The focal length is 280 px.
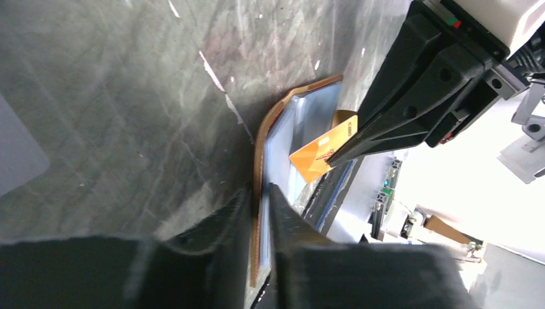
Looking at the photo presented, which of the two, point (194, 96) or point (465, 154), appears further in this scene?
point (465, 154)

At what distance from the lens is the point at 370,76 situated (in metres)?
0.345

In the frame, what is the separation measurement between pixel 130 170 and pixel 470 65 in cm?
17.4

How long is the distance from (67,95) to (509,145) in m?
1.103

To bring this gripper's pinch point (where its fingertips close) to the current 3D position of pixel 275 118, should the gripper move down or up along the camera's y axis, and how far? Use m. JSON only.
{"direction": "up", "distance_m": 0.038}

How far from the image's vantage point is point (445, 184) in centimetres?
172.6

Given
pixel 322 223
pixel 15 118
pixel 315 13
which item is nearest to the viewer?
pixel 15 118

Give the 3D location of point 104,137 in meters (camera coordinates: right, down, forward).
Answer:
(-0.059, -0.007, 0.097)

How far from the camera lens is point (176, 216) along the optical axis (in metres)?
0.141

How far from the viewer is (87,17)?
81 millimetres

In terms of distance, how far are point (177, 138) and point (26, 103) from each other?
0.055 m

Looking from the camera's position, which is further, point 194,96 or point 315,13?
point 315,13

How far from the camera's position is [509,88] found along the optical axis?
147 mm

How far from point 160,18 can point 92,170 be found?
6.0 centimetres

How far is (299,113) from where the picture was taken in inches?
7.28

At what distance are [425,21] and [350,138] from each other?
9.0 cm

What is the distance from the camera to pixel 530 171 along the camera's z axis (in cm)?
63.1

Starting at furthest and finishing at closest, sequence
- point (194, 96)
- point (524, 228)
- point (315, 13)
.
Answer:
point (524, 228)
point (315, 13)
point (194, 96)

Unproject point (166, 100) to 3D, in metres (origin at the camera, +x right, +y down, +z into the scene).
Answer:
(-0.043, -0.023, 0.113)

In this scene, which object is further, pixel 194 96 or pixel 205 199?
pixel 205 199

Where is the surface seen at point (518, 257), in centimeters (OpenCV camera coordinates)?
(187.8, 77.2, 209.1)

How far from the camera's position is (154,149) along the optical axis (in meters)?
0.117

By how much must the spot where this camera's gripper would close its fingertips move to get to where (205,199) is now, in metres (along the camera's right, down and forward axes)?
(-0.031, 0.007, 0.007)

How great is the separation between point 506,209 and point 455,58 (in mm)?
2027

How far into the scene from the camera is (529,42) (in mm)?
165

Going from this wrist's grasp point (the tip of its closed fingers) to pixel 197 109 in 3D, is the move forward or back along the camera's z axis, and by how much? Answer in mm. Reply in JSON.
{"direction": "back", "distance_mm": 20}

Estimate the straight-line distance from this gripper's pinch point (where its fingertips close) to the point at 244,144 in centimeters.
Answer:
3.4
